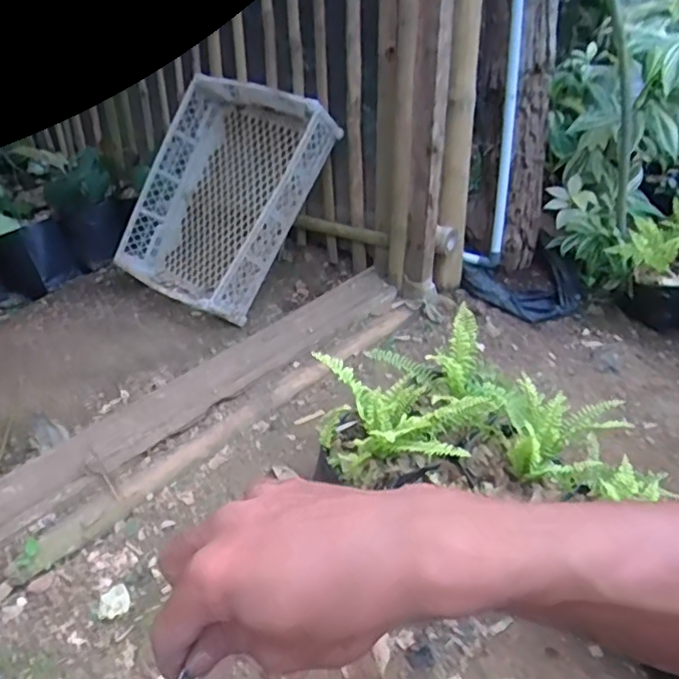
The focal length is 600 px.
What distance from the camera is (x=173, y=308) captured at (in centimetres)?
145.9

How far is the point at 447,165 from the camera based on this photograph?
1346 millimetres

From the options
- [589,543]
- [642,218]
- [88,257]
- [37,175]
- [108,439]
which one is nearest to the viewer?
[589,543]

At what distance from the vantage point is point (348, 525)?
0.25m

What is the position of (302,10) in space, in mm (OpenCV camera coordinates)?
(-85, -752, 1385)

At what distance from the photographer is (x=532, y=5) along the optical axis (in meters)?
1.37

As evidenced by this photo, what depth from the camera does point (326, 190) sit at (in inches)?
60.54

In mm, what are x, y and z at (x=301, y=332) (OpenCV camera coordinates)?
(-80, -15, 1272)

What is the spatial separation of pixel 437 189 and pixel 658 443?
0.67 m

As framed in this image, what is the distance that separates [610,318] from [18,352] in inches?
52.96

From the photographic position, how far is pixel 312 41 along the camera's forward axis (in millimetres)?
1399

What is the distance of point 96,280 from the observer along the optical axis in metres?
1.65

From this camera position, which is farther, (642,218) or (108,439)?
(642,218)

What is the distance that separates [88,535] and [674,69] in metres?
1.56

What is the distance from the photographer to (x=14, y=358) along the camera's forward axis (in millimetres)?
1265

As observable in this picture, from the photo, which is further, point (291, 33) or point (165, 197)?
point (165, 197)

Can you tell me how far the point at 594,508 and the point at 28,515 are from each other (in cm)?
84.5

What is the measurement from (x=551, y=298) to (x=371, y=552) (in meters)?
1.34

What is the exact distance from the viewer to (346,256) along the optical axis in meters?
1.59

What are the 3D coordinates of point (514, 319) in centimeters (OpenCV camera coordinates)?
(41.1, -4.7, 142.3)

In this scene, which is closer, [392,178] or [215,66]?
[392,178]

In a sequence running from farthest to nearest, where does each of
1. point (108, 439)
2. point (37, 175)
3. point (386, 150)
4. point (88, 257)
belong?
point (37, 175), point (88, 257), point (386, 150), point (108, 439)

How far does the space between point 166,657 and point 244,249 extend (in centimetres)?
114.9
